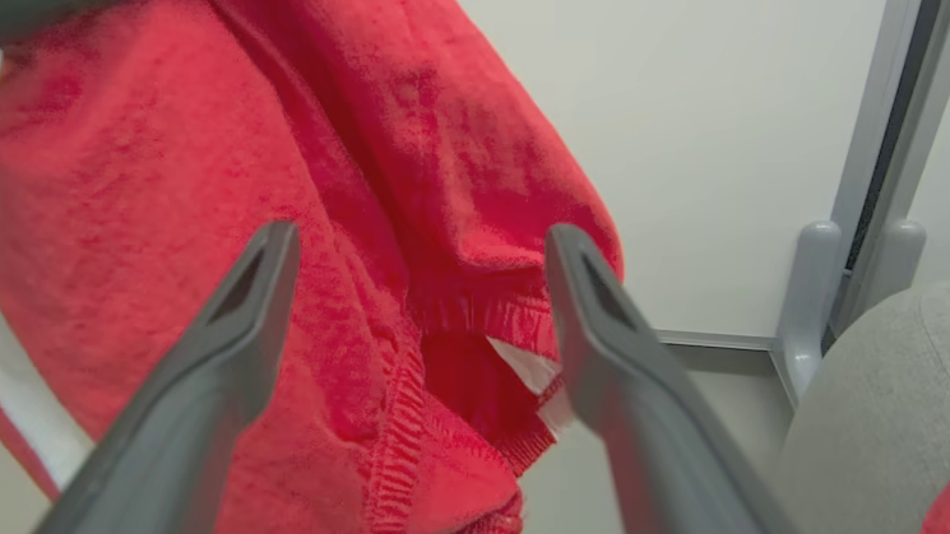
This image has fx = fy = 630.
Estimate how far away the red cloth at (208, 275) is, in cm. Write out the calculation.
Actual size ≈ 12.2 cm
Edges: (57, 402), (488, 44)
Apparent size = √((488 - 57)² + (402 - 44)²) = 560 px
Depth = focal length · actual size / apparent size = 630 · 12.2 / 560 = 13.7 cm
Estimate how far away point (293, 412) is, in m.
0.138
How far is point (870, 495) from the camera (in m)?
0.347
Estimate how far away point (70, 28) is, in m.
0.121
